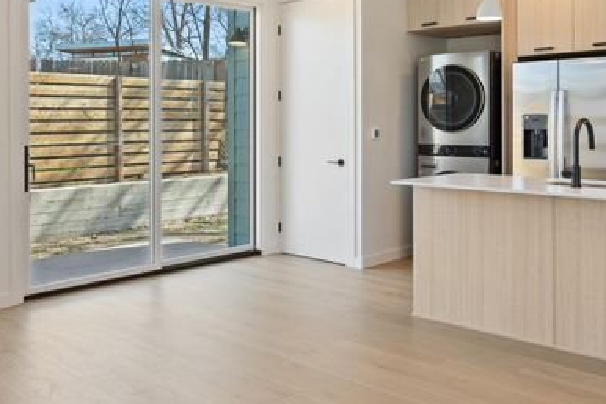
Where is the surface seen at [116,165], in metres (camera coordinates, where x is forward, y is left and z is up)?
(4.94, 1.44, 0.29)

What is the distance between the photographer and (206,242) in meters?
5.79

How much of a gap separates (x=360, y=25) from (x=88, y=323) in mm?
3176

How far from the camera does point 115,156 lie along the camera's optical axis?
491cm

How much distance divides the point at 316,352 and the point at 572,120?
110 inches

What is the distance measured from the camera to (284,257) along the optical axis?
601 centimetres

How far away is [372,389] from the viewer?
3.14 metres

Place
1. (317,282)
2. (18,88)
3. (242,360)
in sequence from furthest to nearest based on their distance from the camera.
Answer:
(317,282) → (18,88) → (242,360)

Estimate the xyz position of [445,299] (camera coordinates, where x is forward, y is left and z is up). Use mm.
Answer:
(4102, -841, -561)

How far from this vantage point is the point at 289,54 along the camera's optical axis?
591cm

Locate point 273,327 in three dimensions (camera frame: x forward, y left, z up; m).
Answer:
(3.98, 0.18, -0.72)

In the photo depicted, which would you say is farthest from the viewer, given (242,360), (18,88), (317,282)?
(317,282)

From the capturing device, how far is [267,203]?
6040 mm

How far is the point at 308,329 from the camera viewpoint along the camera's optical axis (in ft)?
13.0

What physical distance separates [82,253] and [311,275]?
70.1 inches

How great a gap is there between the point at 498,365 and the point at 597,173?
2.20m

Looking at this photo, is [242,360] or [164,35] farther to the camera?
[164,35]

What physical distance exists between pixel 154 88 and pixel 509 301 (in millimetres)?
3010

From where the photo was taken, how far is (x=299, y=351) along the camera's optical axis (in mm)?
3608

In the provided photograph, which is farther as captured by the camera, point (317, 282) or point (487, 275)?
point (317, 282)

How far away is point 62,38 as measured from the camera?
14.9 feet

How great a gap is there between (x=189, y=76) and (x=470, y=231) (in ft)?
8.88

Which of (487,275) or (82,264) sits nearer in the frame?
(487,275)
